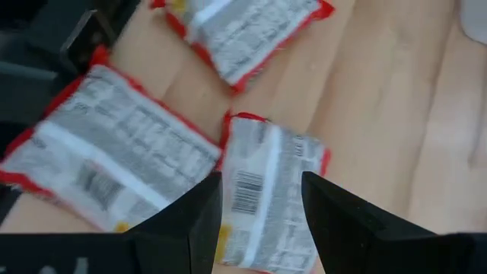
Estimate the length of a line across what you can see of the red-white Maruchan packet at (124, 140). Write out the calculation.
Physical span ≈ 9.3 cm
Edge pixels: (68, 206), (159, 102)
Span in the image = sqrt((159 - 68)^2 + (206 - 102)^2) = 138 px
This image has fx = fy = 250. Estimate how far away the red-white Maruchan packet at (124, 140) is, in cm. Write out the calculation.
Distance from the camera = focal length * physical span / span in the image = 250 * 9.3 / 138 = 16.8 cm
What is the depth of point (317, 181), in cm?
9.3
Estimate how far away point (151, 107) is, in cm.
18.3
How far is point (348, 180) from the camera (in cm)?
25.2
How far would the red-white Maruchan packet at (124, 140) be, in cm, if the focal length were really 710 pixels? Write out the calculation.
Distance from the camera = focal length * physical span / span in the image = 710 * 9.3 / 138 = 47.8 cm
